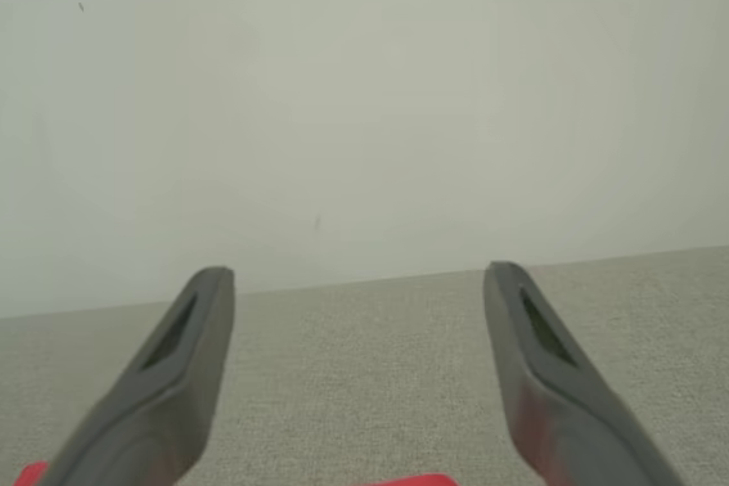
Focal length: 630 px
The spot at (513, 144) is 5.0 centimetres above the bed.
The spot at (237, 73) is 14.0 centimetres above the bed.
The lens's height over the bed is 21.2 centimetres.
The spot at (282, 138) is 7.3 centimetres above the bed.
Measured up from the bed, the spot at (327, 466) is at 0.0 centimetres.
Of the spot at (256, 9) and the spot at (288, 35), the spot at (288, 35) is lower.
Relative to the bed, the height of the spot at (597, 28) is 15.1 centimetres.
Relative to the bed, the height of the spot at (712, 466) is 0.0 centimetres.
